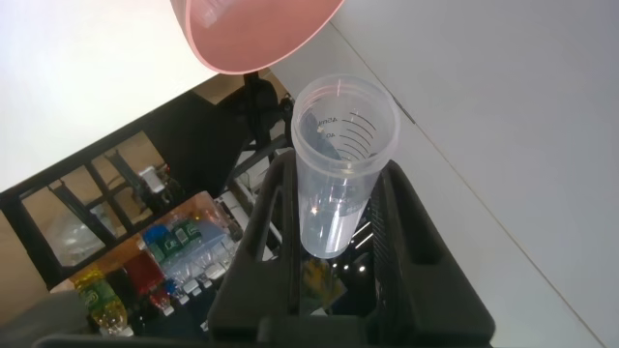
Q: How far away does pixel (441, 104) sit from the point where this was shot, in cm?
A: Approx. 35.1 centimeters.
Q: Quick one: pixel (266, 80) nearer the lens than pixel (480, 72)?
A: No.
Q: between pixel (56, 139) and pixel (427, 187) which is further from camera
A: Pixel (427, 187).
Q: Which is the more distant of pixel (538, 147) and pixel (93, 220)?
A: Pixel (93, 220).
